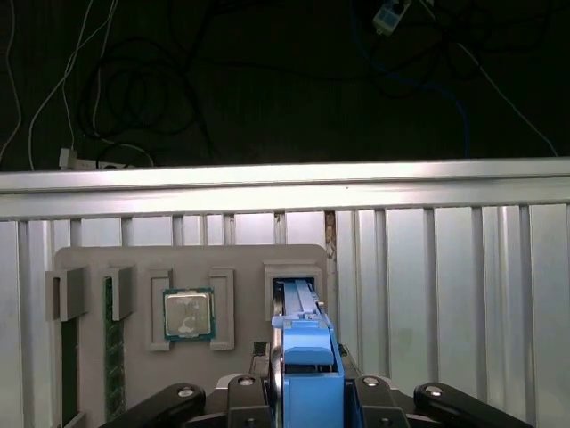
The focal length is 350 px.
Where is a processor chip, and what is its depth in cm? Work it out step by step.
Pixel: (187, 314)
Endpoints: (163, 315), (213, 313)
Apparent size = √((213 − 163)² + (315 − 313)²) = 50 px
Actual size ≈ 3.7 cm
Depth = focal length × actual size ÷ apparent size = 350 × 3.7 ÷ 50 = 25.9 cm
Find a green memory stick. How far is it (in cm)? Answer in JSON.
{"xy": [111, 356], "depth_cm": 24.8}
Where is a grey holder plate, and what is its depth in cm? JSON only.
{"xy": [240, 260], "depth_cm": 27.0}
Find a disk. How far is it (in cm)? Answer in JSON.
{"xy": [307, 356], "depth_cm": 12.2}
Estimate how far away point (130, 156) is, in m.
1.099
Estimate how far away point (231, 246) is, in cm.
27.1
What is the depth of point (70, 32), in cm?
110.0
